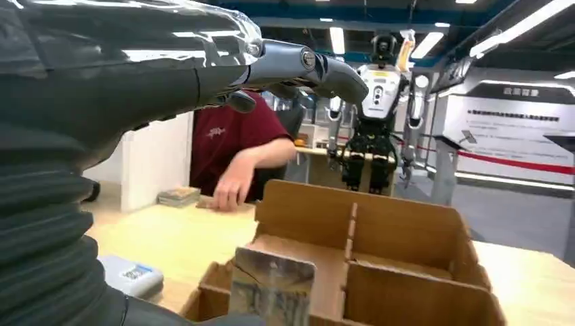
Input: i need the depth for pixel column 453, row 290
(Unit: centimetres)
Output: 20.9 cm
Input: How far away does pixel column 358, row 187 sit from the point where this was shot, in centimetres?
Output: 250.2 cm
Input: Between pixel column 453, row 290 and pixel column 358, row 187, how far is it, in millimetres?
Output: 2339 mm
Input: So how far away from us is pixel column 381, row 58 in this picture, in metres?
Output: 2.386 m
